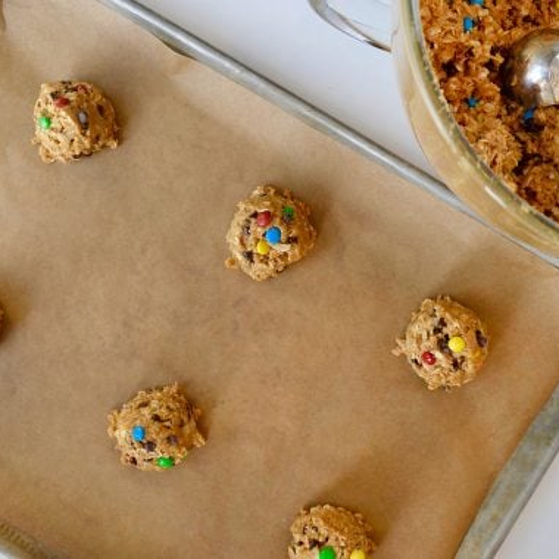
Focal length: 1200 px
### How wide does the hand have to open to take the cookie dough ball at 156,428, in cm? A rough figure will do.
5

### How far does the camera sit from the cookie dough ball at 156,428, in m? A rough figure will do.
0.67

